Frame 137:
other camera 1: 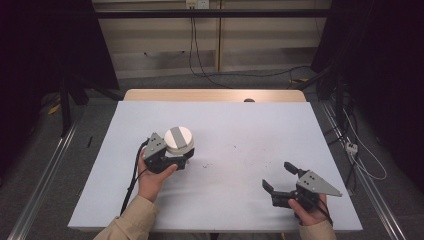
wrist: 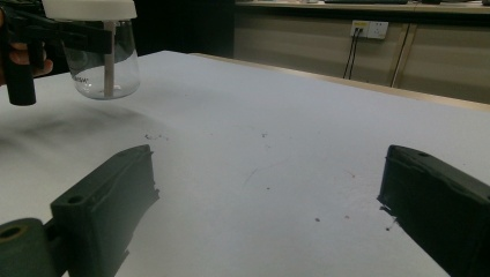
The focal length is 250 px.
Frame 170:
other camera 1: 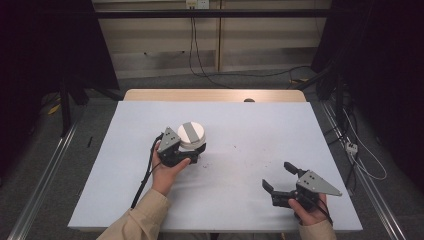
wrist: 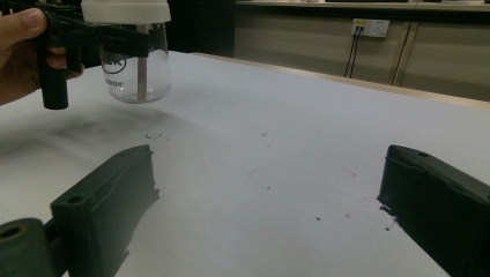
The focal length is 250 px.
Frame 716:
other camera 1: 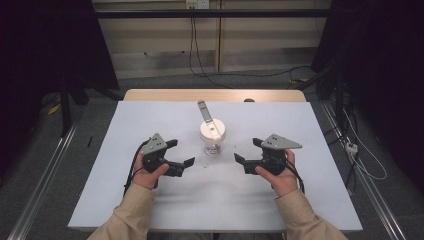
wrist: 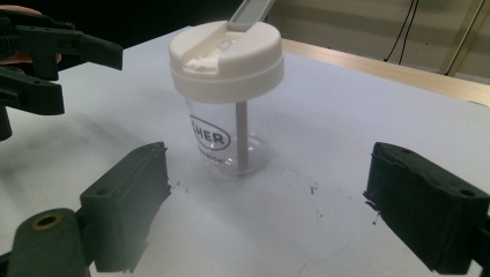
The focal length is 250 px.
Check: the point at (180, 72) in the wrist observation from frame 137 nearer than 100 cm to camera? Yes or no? yes
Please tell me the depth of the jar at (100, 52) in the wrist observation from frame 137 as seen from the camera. Close to 24.6 cm.
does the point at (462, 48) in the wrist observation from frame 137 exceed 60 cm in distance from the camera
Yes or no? yes
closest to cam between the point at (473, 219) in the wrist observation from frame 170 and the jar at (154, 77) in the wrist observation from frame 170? Should be the point at (473, 219) in the wrist observation from frame 170.
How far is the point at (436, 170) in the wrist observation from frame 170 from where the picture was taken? Around 7.2 cm.
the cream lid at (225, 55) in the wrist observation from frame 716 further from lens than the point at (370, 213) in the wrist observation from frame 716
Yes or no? no
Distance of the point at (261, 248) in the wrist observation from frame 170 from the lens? The camera is 15.7 cm from the point at (261, 248) in the wrist observation from frame 170.
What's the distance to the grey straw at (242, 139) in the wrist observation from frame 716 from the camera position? Looks like 19.5 cm.
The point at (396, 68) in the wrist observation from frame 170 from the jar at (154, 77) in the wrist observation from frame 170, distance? Straight line: 142.9 cm.
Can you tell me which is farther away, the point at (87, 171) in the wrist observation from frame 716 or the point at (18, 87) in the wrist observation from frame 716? The point at (87, 171) in the wrist observation from frame 716 is further away.
